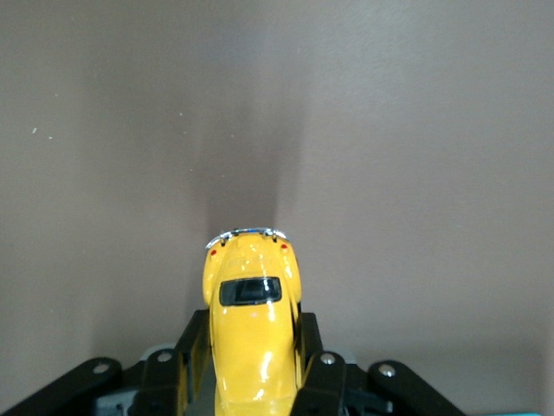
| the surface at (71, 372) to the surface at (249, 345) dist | 6.1 cm |
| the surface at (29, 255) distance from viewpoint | 22.5 cm |
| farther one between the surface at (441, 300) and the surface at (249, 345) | the surface at (441, 300) |
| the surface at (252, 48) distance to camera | 21.7 cm |
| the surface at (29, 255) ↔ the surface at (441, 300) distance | 28.8 cm |
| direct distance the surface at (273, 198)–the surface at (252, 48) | 9.8 cm |
